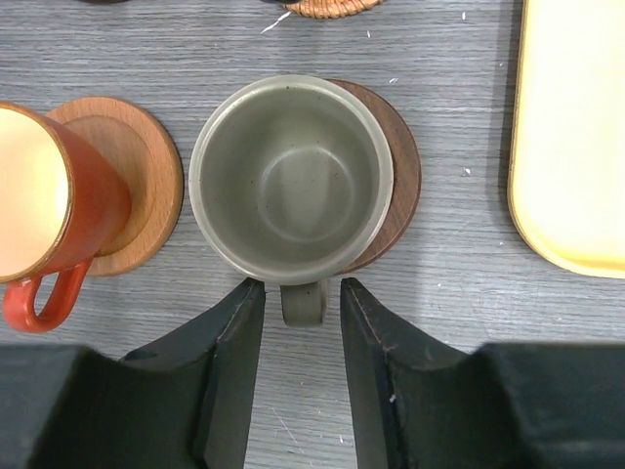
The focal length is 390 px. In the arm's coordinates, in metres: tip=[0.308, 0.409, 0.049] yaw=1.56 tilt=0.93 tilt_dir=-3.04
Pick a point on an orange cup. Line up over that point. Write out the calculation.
Orange cup: at (63, 197)
Where the gripper would land: (301, 284)
Offset right in the picture: about -0.077 m
Offset up in the picture: about 0.031 m
Picture right, in the arm's axes = (cos(yaw), sin(yaw)) = (cos(1.56), sin(1.56)) = (0.011, 1.000)
Picture up, in the arm's axes = (-sin(yaw), cos(yaw)) = (-1.000, 0.011)
Move = offset right * picture right + offset up * picture up = -0.077 * (0.011, 1.000) + 0.031 * (-1.000, 0.011) = (-0.032, -0.077) m
Goal = tip + move = (0.308, 0.409) + (-0.032, -0.077) = (0.276, 0.332) m
Length of the move = sqrt((-0.032)^2 + (-0.077)^2) = 0.083 m
Lined up before moving (within 0.02 m)? 0.083 >= 0.02, so no
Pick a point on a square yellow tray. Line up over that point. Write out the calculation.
Square yellow tray: at (567, 165)
Where the gripper would land: (301, 284)
Offset right in the picture: about 0.111 m
Offset up in the picture: about 0.050 m
Picture right, in the arm's axes = (cos(yaw), sin(yaw)) = (cos(1.56), sin(1.56)) = (0.011, 1.000)
Picture up, in the arm's axes = (-sin(yaw), cos(yaw)) = (-1.000, 0.011)
Move = offset right * picture right + offset up * picture up = 0.111 * (0.011, 1.000) + 0.050 * (-1.000, 0.011) = (-0.049, 0.112) m
Goal = tip + move = (0.308, 0.409) + (-0.049, 0.112) = (0.259, 0.521) m
Length of the move = sqrt((-0.049)^2 + 0.112^2) = 0.122 m
Lined up before moving (within 0.02 m)? 0.122 >= 0.02, so no
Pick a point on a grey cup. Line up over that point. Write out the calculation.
Grey cup: at (291, 170)
Where the gripper would land: (301, 284)
Offset right in the picture: about -0.004 m
Offset up in the picture: about 0.046 m
Picture right, in the arm's axes = (cos(yaw), sin(yaw)) = (cos(1.56), sin(1.56)) = (0.011, 1.000)
Picture up, in the arm's axes = (-sin(yaw), cos(yaw)) = (-1.000, 0.011)
Move = offset right * picture right + offset up * picture up = -0.004 * (0.011, 1.000) + 0.046 * (-1.000, 0.011) = (-0.046, -0.003) m
Goal = tip + move = (0.308, 0.409) + (-0.046, -0.003) = (0.262, 0.406) m
Length of the move = sqrt((-0.046)^2 + (-0.003)^2) = 0.046 m
Lined up before moving (within 0.02 m)? 0.046 >= 0.02, so no
